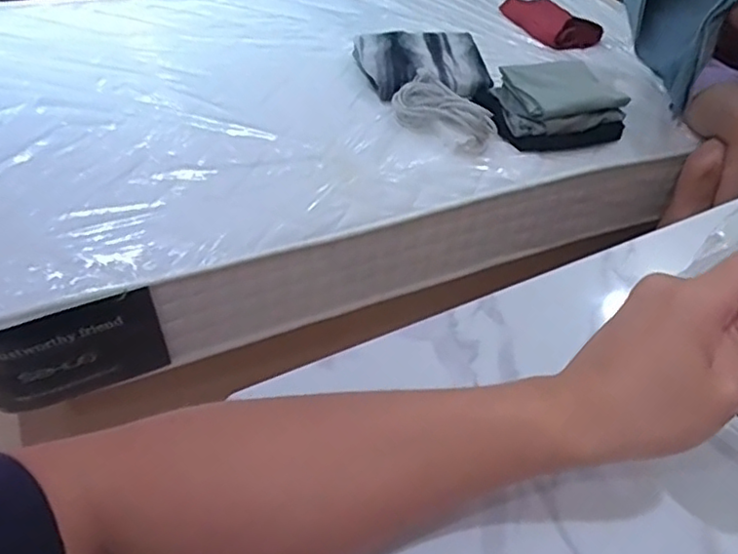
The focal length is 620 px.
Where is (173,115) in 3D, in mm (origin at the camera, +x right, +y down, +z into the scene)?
(-426, -352, 1359)

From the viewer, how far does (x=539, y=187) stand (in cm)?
135.6

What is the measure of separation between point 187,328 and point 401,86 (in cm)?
74.6

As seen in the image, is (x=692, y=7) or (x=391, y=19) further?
(x=391, y=19)

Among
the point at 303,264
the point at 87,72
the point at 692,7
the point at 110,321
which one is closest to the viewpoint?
the point at 110,321

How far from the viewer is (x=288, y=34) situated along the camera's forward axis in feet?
5.651

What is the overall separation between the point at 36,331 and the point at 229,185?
428 millimetres

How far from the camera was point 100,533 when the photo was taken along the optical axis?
260mm

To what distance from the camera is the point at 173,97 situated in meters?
1.418

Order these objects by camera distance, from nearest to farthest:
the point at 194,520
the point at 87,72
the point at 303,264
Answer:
the point at 194,520
the point at 303,264
the point at 87,72

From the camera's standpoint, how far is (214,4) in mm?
1787

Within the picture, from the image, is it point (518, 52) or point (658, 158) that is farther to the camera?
point (518, 52)

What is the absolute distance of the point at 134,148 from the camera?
128.9 cm

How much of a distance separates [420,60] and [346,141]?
33.1 cm

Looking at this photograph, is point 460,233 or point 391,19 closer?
point 460,233

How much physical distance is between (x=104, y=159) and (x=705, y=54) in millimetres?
1271

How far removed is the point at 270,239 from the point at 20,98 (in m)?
0.689

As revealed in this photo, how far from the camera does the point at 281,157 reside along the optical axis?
129.2 cm

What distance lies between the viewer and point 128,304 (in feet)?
3.347

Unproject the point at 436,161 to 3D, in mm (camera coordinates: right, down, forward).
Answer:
(147, -251, 1331)

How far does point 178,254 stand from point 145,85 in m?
0.559

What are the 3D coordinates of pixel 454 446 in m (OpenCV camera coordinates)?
(0.042, 0.082, 0.296)

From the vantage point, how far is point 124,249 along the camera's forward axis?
3.521ft
